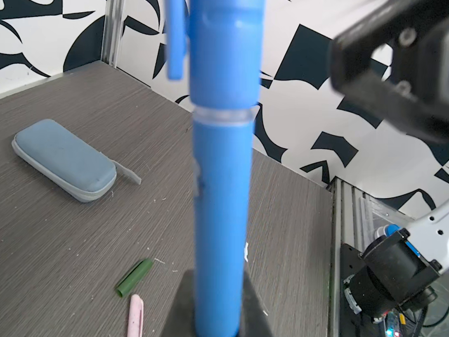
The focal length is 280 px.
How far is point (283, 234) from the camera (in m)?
0.529
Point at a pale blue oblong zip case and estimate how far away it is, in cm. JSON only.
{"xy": [47, 146], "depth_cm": 45.2}
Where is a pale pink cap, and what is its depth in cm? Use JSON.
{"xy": [135, 308], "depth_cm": 34.5}
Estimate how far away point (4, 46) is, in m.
0.558
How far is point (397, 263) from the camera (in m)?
0.387
